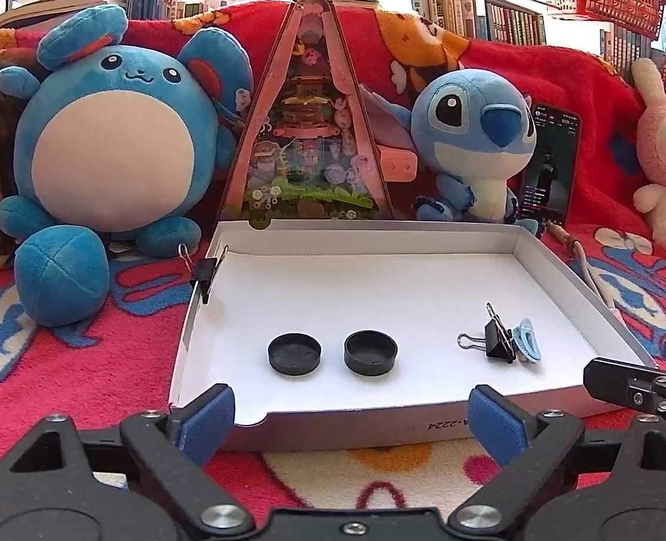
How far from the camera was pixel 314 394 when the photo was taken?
25.4cm

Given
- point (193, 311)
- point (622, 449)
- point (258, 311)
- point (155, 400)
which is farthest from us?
point (258, 311)

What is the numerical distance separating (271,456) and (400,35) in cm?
46.7

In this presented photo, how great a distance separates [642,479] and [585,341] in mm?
294

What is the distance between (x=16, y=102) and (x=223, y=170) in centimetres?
22.8

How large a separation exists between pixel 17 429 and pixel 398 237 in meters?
0.35

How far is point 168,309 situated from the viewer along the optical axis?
0.32 m

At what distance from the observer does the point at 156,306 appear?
31.8cm

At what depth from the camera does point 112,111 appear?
31.4 centimetres

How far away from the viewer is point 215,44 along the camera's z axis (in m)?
0.37

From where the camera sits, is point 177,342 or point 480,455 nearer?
point 480,455

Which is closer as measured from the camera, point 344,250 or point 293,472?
point 293,472

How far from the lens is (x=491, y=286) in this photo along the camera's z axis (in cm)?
37.6

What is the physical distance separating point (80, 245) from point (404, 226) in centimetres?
28.5

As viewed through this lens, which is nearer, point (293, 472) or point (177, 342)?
point (293, 472)

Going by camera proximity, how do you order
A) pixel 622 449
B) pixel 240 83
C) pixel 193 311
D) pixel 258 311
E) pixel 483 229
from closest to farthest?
pixel 622 449 → pixel 193 311 → pixel 258 311 → pixel 240 83 → pixel 483 229

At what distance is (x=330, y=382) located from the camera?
0.26m

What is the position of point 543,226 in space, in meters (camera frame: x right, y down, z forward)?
(0.240, -0.052, 0.457)

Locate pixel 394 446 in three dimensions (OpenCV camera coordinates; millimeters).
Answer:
(33, 96, 221)

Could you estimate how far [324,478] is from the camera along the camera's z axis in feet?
0.66

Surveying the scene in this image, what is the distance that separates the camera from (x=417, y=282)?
1.231 ft

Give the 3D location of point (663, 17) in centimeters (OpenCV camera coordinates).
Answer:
(60.1, -48.0, 52.4)

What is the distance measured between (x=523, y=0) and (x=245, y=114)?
477 mm
